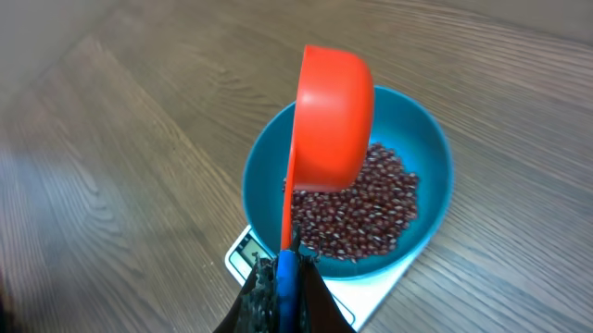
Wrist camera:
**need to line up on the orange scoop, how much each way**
Jog 1.6cm right and 3.4cm up.

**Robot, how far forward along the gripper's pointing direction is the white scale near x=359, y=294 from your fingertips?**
12.6cm.

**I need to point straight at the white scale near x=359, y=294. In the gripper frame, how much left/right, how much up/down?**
Move 5.8cm right and 14.7cm down.

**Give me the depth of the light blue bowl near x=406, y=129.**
Around 27.0cm.

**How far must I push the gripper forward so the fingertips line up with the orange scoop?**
Around 5.0cm forward.

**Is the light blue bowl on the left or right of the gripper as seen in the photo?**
right

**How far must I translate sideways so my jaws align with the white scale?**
5.8cm right, roughly.

